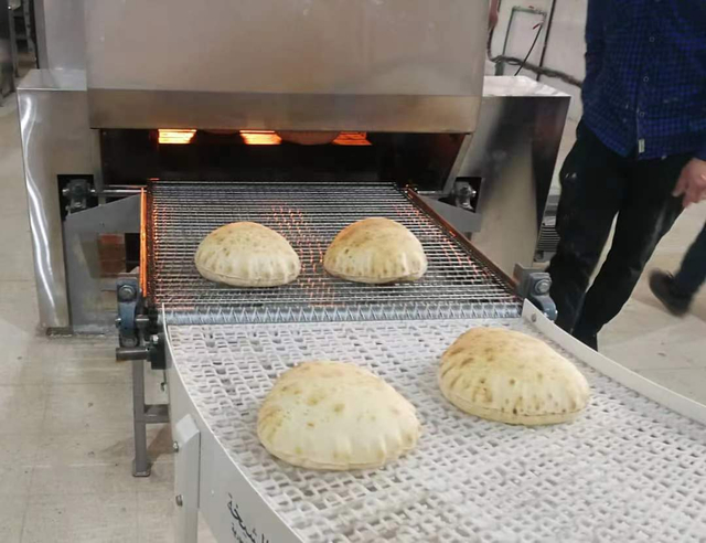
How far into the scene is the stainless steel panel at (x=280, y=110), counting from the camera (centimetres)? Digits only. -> 222.5
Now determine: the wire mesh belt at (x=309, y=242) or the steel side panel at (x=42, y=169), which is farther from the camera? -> steel side panel
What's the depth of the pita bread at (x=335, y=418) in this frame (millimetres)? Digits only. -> 1530
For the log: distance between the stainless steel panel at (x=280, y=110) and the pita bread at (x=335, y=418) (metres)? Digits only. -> 0.901
